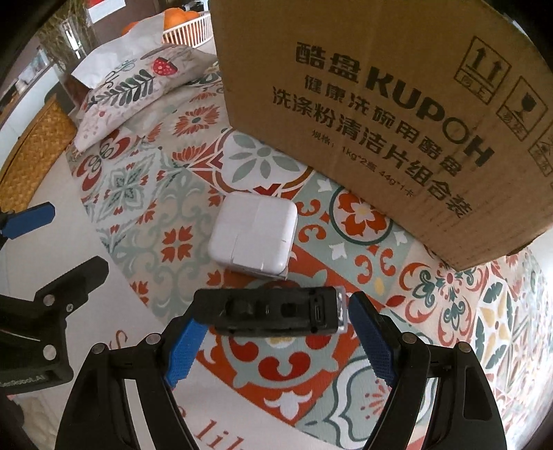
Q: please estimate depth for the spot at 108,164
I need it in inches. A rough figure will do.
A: 7in
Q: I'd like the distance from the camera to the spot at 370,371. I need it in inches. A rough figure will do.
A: 4in
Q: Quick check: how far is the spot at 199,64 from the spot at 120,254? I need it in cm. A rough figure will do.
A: 25cm
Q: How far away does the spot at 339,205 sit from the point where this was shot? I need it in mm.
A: 146mm
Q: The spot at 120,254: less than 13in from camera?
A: yes
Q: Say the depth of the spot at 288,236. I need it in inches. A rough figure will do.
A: 4in
